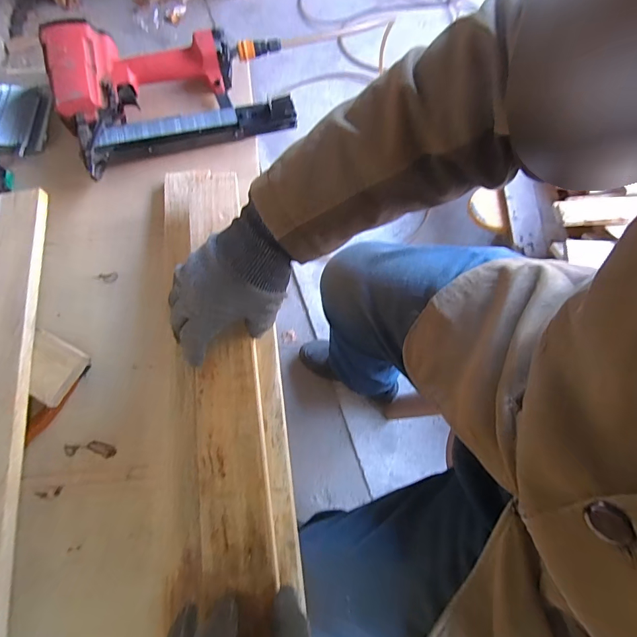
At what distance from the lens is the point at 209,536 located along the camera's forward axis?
33.5 centimetres

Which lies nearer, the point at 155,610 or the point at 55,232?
the point at 155,610

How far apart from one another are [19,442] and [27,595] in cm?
14.2

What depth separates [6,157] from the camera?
524 millimetres

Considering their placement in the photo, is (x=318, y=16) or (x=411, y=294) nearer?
(x=411, y=294)

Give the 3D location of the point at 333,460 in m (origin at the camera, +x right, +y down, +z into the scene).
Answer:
(0.037, 0.365, 0.972)

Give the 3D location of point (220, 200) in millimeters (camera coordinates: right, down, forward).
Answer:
(-121, -145, 461)

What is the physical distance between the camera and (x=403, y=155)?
29.2 cm

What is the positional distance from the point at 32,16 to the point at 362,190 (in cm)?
202.8

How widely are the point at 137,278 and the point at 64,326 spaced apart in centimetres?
10.0

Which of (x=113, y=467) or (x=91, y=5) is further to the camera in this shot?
(x=91, y=5)

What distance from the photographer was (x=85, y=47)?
0.515 metres

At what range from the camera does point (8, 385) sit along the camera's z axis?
38.7 cm

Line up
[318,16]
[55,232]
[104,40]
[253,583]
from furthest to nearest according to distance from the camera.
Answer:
[318,16] → [104,40] → [55,232] → [253,583]

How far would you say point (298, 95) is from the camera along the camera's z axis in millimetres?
1438

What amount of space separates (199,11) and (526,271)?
1.743 metres

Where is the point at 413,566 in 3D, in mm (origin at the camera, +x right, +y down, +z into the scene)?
(100, 263, 402)

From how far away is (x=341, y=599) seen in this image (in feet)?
1.401

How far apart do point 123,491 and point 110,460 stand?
1.44 inches

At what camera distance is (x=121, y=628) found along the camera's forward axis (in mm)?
348

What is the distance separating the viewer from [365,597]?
41.4cm

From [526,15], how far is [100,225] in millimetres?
501

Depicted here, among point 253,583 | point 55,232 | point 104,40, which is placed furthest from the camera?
point 104,40
